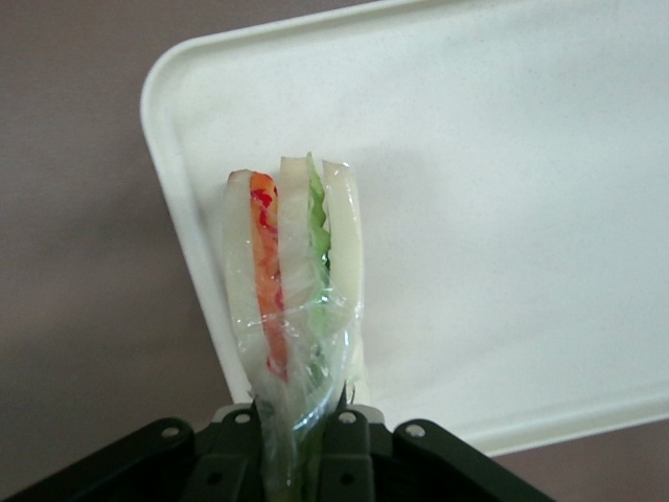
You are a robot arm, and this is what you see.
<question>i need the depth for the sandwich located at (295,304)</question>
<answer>12.4 cm.</answer>
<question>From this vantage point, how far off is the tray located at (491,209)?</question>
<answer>22.4 cm.</answer>
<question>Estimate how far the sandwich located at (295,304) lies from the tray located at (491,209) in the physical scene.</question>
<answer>14.6 cm.</answer>
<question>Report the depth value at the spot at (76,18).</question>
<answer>18.3 cm.</answer>
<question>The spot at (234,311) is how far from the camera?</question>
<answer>12.5 cm.</answer>
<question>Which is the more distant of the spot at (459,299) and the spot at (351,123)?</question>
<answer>The spot at (459,299).</answer>
